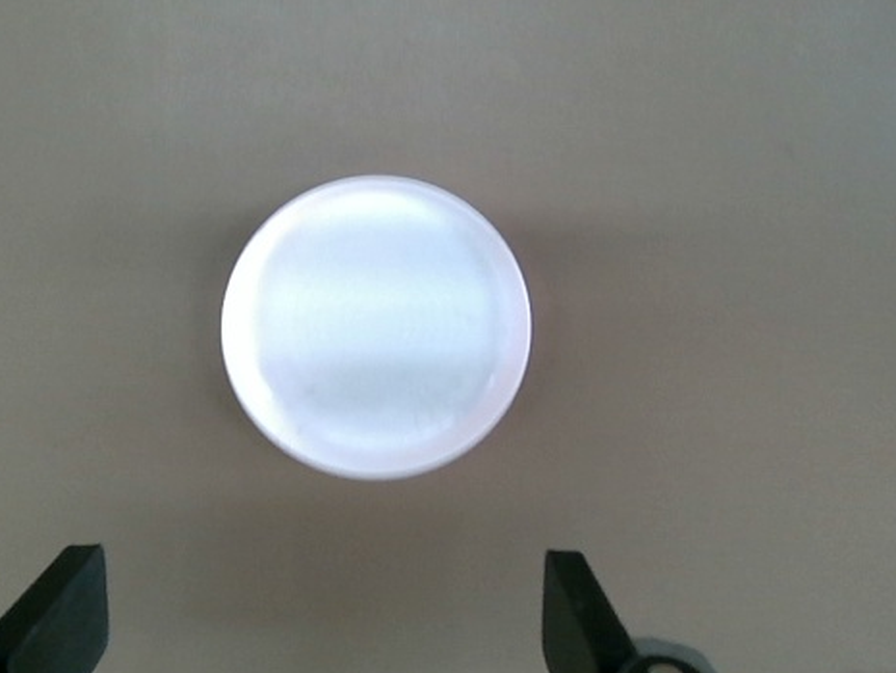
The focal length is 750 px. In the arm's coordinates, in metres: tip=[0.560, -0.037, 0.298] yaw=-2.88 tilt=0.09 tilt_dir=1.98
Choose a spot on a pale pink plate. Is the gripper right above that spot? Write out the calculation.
Pale pink plate: at (376, 324)
Going straight down, the gripper lands at: (351, 295)
Error right in the picture ≈ 0.016 m
Error up in the picture ≈ -0.019 m
Picture right, in the arm's axes = (cos(yaw), sin(yaw)) = (cos(-2.88), sin(-2.88)) = (-0.966, -0.259)
Picture up, in the arm's axes = (-sin(yaw), cos(yaw)) = (0.259, -0.966)
Move = error right · picture right + error up · picture up = 0.016 · (-0.966, -0.259) + (-0.019) · (0.259, -0.966) = (-0.020, 0.014) m
New position = tip + move = (0.560, -0.037) + (-0.020, 0.014) = (0.540, -0.023) m
Distance to move = √((-0.020)² + 0.014²) = 0.024 m
Lined up (within 0.02 m)? 0.024 ≥ 0.02, so no
